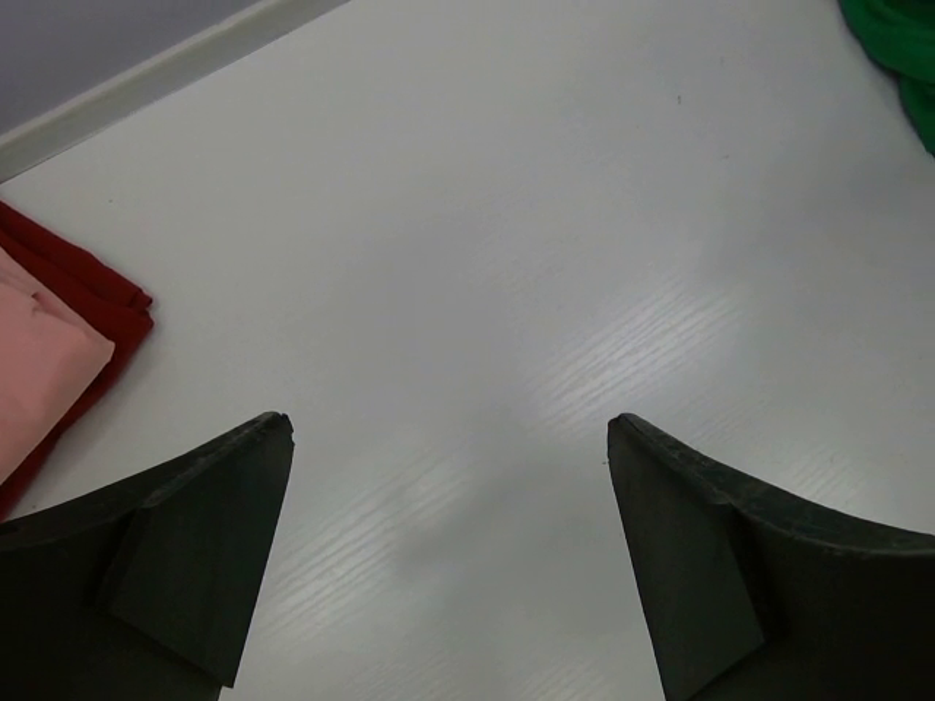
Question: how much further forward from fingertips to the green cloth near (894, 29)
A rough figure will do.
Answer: Approximately 12 inches.

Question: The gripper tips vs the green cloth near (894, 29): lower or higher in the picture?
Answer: Lower.

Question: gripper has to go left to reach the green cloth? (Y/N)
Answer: N.

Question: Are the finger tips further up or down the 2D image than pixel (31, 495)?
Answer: Up.

